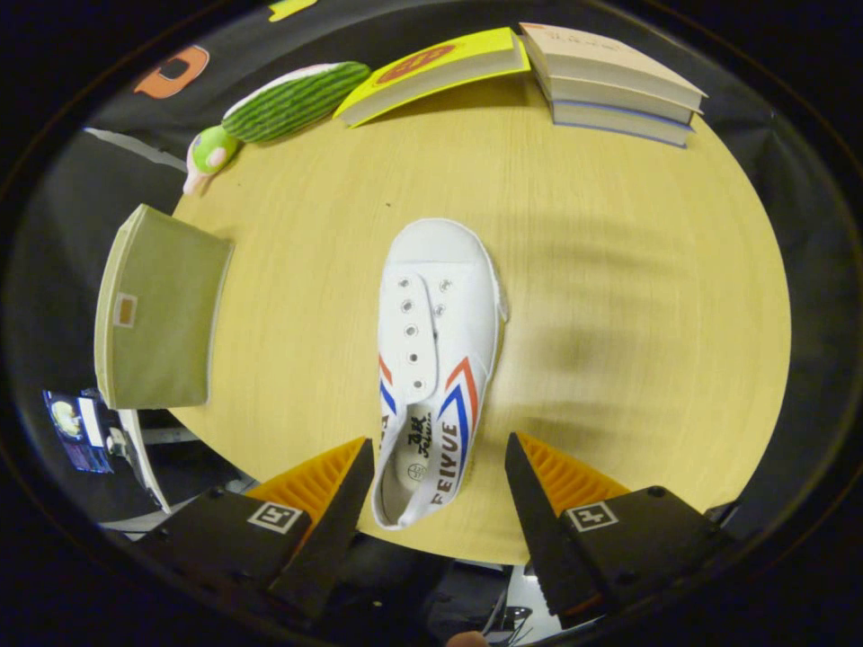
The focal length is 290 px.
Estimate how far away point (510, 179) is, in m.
0.24
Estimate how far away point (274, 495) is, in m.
0.08
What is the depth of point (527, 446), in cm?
13.1
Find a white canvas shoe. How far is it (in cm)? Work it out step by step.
Location: (442, 302)
Edges: (378, 372), (490, 378)
Size in pixels = sqrt((490 - 378)^2 + (378 - 372)^2) = 112 px
Real size ≈ 7.2 cm
Distance = focal length * real size / size in pixels = 290 * 7.2 / 112 = 18.6 cm
